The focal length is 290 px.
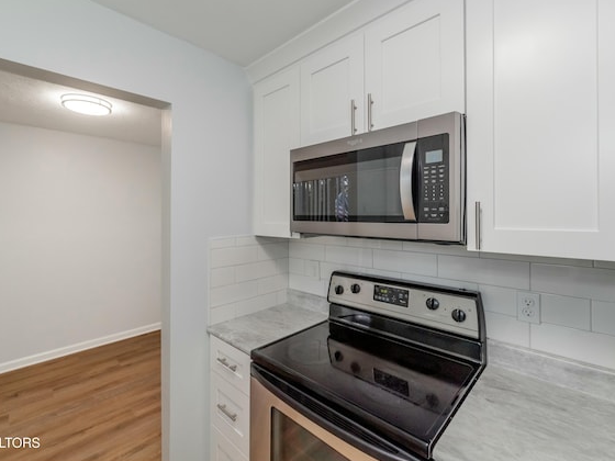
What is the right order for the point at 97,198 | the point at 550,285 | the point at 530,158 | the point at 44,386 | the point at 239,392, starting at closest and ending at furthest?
the point at 530,158 → the point at 550,285 → the point at 239,392 → the point at 44,386 → the point at 97,198

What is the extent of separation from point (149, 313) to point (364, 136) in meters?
3.79

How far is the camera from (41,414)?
2140 millimetres

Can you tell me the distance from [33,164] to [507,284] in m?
4.05

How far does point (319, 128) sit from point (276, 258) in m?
0.90

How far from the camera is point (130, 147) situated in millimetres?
3560

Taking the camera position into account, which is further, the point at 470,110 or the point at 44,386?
the point at 44,386

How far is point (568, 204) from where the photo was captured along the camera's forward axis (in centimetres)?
84

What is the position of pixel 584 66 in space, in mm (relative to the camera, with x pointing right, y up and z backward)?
(722, 430, -811)

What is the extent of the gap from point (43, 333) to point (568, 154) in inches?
168

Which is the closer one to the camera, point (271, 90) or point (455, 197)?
point (455, 197)

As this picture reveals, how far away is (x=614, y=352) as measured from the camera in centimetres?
103

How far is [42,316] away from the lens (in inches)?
116

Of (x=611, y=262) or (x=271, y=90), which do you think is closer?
(x=611, y=262)

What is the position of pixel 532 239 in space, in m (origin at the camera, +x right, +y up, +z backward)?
(0.65, -0.03, -0.89)

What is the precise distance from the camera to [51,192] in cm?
297

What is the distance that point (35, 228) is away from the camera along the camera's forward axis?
9.49 ft

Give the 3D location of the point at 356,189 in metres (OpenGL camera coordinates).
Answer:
(0.20, 0.17, -1.22)

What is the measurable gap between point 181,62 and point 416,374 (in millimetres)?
1780

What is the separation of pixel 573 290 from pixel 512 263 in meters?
0.19

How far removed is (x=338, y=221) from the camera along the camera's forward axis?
4.18 ft

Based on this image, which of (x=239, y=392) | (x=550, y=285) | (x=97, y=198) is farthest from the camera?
(x=97, y=198)

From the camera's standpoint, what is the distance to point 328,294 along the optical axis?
1670mm
